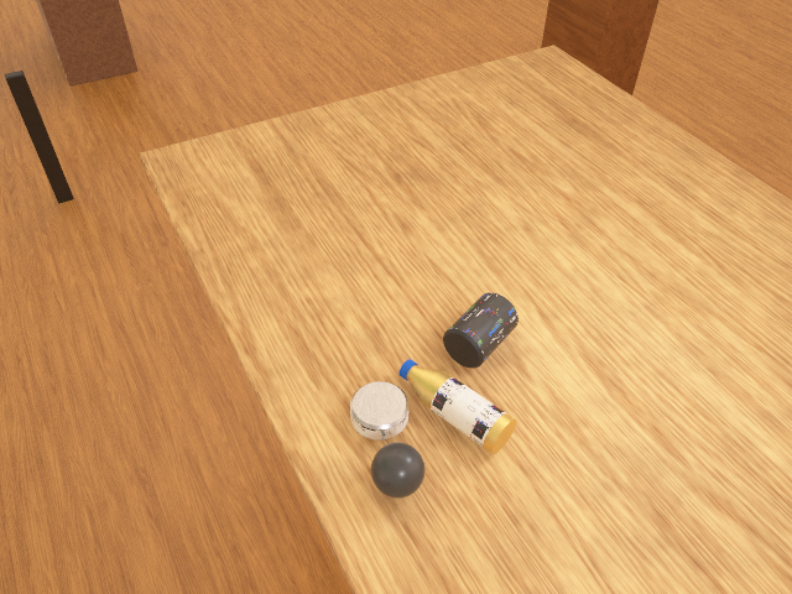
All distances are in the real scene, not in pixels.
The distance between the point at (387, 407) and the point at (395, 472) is 125 mm.
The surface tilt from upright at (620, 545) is 90°.
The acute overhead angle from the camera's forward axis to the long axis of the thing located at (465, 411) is 49°.
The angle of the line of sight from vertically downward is 45°.
